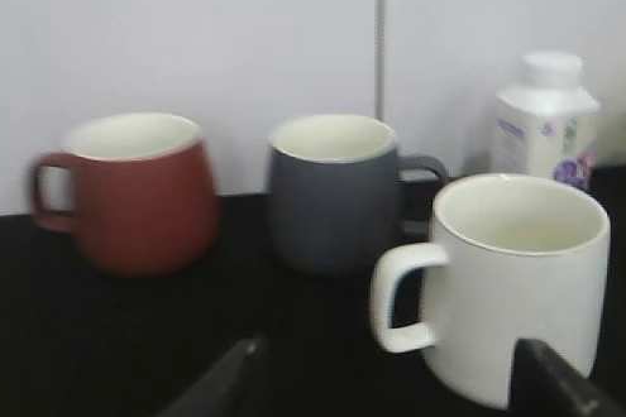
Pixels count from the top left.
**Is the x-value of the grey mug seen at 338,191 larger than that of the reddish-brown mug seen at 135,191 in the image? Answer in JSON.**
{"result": "yes"}

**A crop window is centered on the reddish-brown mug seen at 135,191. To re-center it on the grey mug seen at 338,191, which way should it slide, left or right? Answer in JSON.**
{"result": "right"}

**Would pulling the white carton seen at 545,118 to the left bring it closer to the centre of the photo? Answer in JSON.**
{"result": "yes"}

